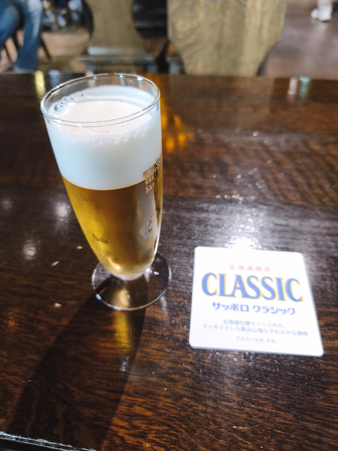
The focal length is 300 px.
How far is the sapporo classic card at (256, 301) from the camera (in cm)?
24.0
